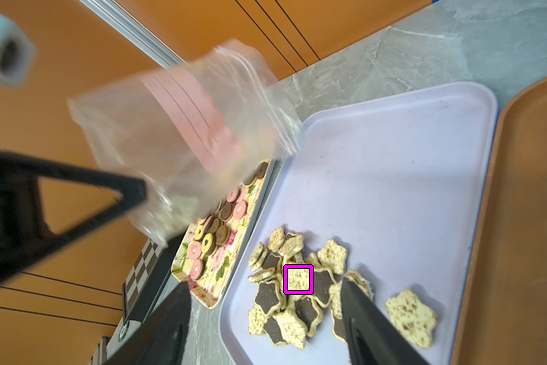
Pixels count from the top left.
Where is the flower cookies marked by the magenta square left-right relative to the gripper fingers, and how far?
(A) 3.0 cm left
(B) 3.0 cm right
(B) 3.0 cm right
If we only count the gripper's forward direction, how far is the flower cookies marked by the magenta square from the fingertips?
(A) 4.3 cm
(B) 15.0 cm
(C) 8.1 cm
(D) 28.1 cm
(C) 8.1 cm
